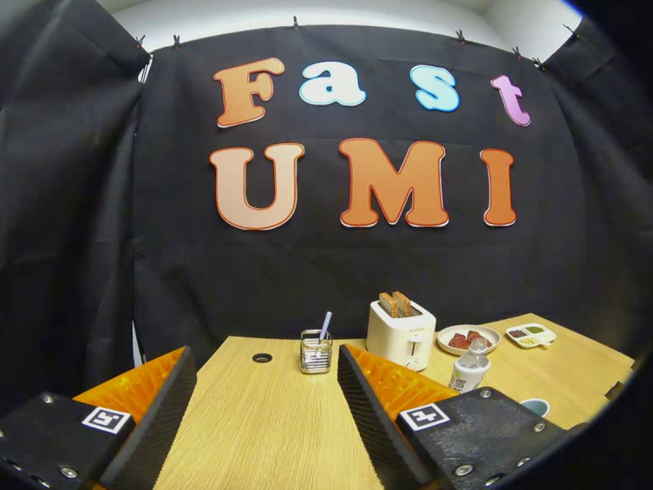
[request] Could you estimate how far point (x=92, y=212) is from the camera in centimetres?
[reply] ~59.8 cm
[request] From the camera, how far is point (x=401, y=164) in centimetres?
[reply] ~85.3 cm
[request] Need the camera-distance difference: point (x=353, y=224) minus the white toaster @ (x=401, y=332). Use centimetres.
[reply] ~25.8 cm
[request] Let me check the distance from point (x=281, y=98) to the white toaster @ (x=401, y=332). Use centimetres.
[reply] ~88.0 cm
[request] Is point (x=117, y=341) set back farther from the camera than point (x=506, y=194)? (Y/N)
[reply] N
